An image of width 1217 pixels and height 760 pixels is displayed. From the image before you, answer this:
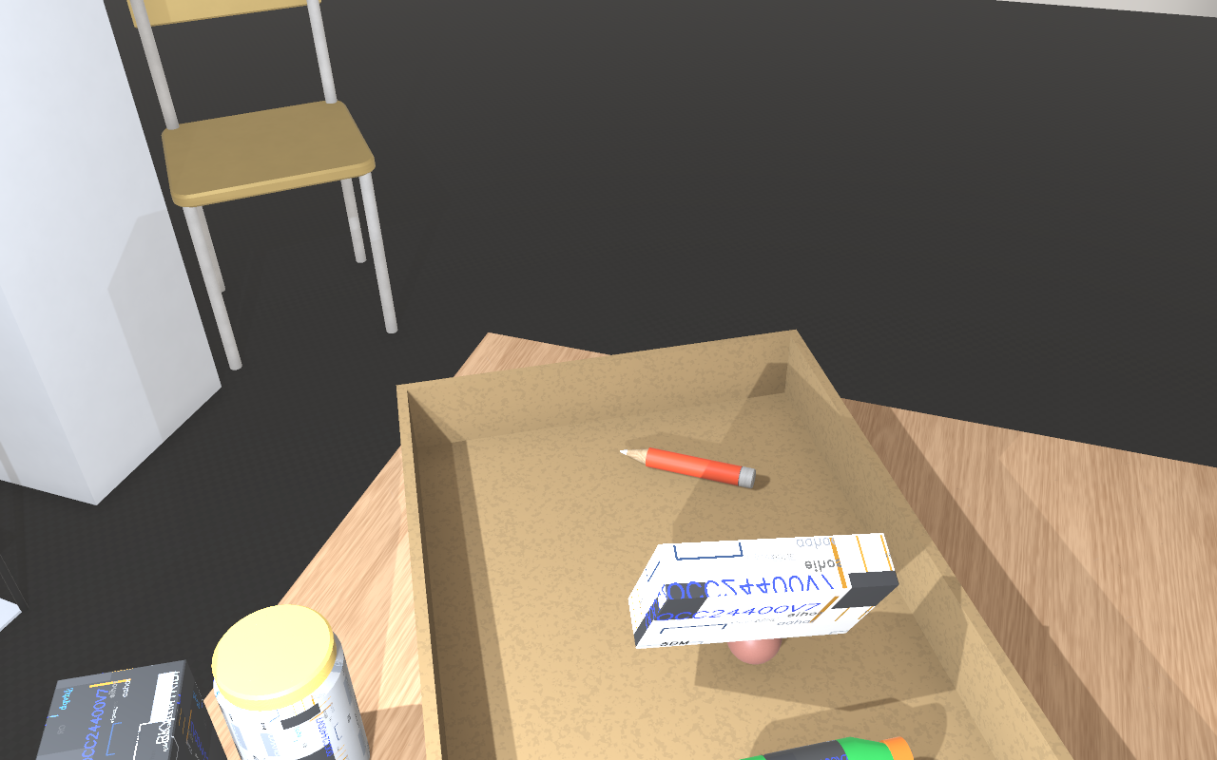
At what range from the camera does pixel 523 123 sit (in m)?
3.619

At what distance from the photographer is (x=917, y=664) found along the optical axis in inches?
31.50

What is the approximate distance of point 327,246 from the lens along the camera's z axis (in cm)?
294.2

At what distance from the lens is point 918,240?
2903 millimetres

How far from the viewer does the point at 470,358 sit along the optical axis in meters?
1.143

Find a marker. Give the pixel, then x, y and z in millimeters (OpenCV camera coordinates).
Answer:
(694, 466), at (80, 81, 965)

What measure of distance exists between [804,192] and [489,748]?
2.639 m

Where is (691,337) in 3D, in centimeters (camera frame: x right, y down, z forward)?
(20.5, -10.4, 254.2)

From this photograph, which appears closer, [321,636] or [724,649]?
[321,636]

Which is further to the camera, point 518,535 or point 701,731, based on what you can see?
point 518,535

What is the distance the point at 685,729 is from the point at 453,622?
0.209 meters

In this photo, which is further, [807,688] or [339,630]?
[339,630]

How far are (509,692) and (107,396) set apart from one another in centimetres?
159.9

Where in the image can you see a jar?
[287, 688]

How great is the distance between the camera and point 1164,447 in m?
2.182

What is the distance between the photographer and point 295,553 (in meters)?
1.986

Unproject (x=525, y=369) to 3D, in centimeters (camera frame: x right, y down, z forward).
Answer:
(-8.0, -1.1, 99.8)

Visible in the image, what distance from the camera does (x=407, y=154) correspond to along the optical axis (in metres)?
3.429

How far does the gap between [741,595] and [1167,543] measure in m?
0.453
